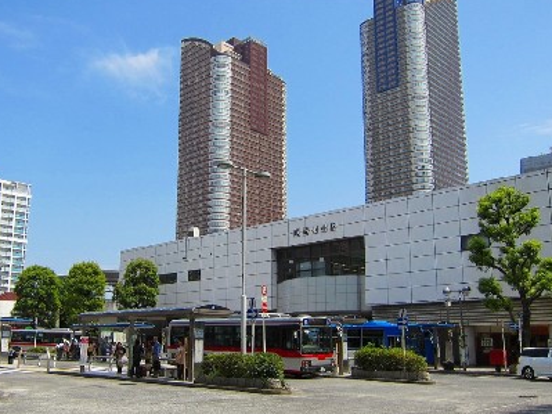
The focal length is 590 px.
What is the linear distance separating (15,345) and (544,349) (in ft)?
135

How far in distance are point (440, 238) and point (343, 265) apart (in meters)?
9.61

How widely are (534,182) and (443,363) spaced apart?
1393cm

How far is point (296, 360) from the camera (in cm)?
2741

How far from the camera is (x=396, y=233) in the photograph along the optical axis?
48.9 m

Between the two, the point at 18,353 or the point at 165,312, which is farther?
the point at 18,353

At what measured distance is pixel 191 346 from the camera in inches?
890

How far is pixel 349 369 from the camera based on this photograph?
3275cm

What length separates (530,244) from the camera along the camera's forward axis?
34901mm

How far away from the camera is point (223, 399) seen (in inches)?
647

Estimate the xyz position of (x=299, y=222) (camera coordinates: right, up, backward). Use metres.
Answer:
(2.11, -1.45, -55.05)

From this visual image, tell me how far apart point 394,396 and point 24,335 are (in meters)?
45.0

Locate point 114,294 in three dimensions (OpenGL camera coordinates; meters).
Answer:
(-18.04, -9.70, -63.87)

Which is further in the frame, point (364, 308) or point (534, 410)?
point (364, 308)

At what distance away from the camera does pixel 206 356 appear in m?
21.9

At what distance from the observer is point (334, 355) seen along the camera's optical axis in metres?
29.1

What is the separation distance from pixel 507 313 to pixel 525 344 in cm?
695

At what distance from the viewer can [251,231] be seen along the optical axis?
58.6m

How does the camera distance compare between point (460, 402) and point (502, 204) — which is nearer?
point (460, 402)

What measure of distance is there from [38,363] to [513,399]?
33.3 meters

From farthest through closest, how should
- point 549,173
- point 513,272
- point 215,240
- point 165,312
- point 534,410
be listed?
point 215,240, point 549,173, point 513,272, point 165,312, point 534,410

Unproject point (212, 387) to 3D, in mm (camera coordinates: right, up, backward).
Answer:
(-2259, -6399, -20473)

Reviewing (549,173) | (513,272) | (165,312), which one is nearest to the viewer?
(165,312)
